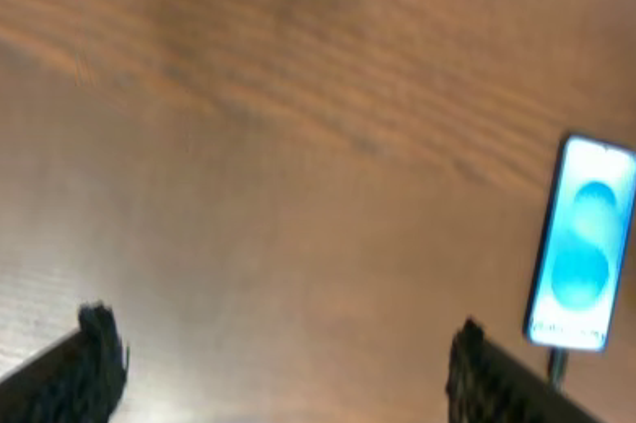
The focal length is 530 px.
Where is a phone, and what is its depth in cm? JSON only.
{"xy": [570, 306], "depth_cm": 40.4}
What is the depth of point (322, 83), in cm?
34.2
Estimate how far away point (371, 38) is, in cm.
35.1
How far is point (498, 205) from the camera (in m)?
0.388
